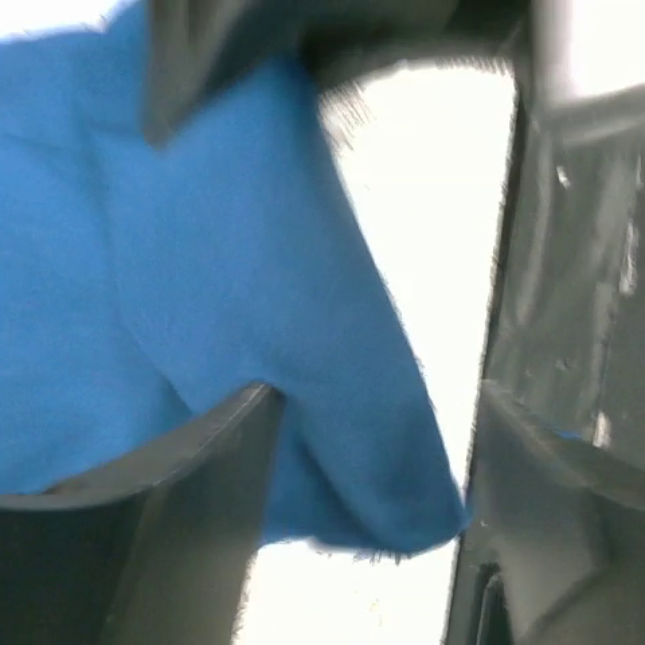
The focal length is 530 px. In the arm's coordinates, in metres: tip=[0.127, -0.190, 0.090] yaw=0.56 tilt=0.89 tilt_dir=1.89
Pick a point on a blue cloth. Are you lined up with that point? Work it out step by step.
Blue cloth: at (90, 366)
Where the gripper would land, going straight down: (375, 391)
Gap right in the image ≈ -0.088 m
Gap up in the image ≈ 0.003 m
Image right, in the arm's axes = (cos(yaw), sin(yaw)) = (cos(0.56), sin(0.56)) = (0.847, 0.531)
Image up, in the arm's axes = (-sin(yaw), cos(yaw)) = (-0.531, 0.847)
Move = gap right × image right + gap up × image up = -0.088 × (0.847, 0.531) + 0.003 × (-0.531, 0.847) = (-0.076, -0.044) m
Goal = tip + move = (0.127, -0.190) + (-0.076, -0.044) = (0.051, -0.234) m
Distance to move = √((-0.076)² + (-0.044)²) = 0.088 m
Lined up (within 0.02 m)? 0.088 ≥ 0.02, so no
